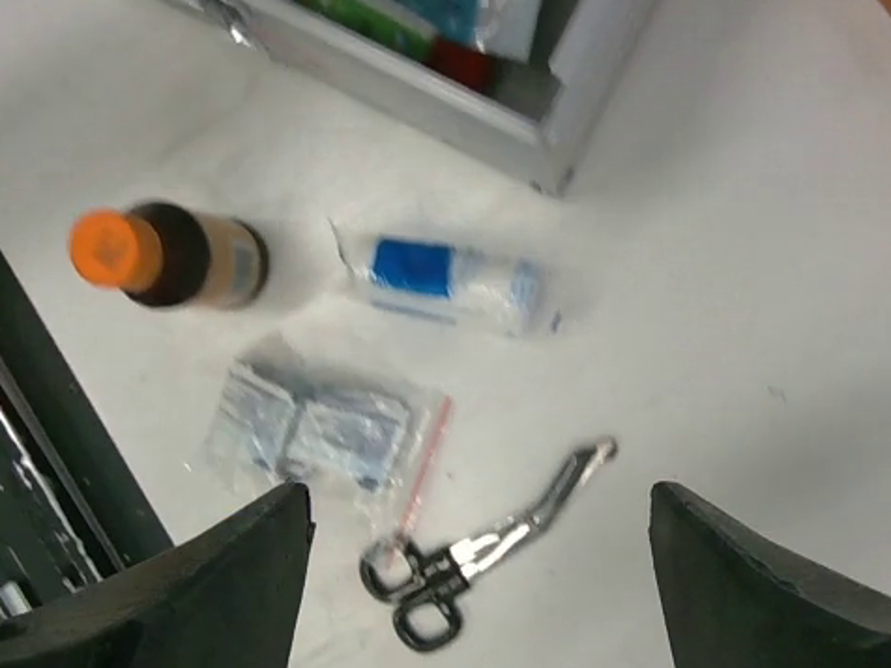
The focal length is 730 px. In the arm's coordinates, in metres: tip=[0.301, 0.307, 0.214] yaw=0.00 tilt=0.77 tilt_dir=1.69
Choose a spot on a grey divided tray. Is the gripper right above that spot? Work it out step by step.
Grey divided tray: pixel (532, 130)
Where the gripper would land: (529, 396)
Gap right in the picture: about 0.007 m
Gap up in the picture: about 0.093 m
Picture right, in the arm's axes = (cos(yaw), sin(yaw)) = (cos(0.00), sin(0.00)) = (1.000, 0.000)
Picture up, in the arm's axes = (-sin(yaw), cos(yaw)) = (0.000, 1.000)
Move = gap right * picture right + gap up * picture up = 0.007 * (1.000, 0.000) + 0.093 * (0.000, 1.000) = (0.007, 0.093) m
New position = tip + move = (0.301, 0.307) + (0.007, 0.093) = (0.308, 0.400) m
Length of the move = sqrt(0.007^2 + 0.093^2) = 0.093 m
Lined up (within 0.02 m)? 0.093 >= 0.02, so no
